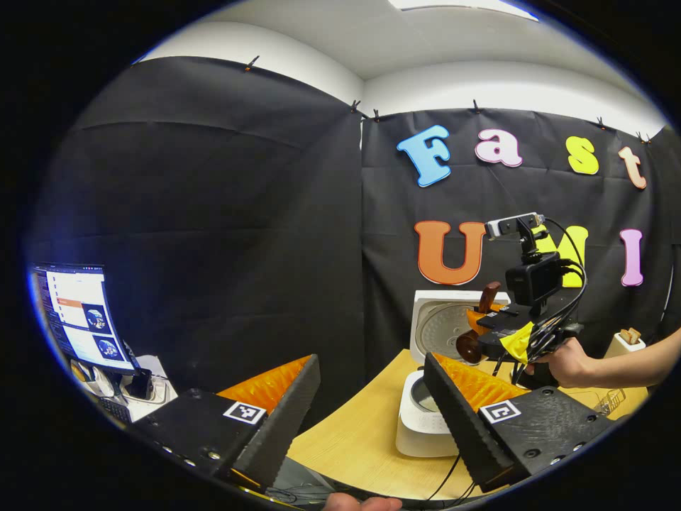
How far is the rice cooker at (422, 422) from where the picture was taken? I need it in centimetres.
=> Around 24.5 centimetres.
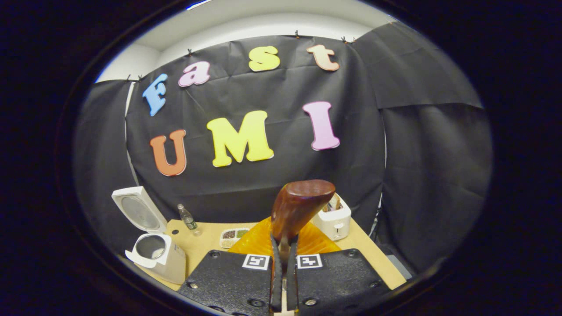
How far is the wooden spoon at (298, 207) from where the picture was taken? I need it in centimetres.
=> Around 7.4 centimetres.
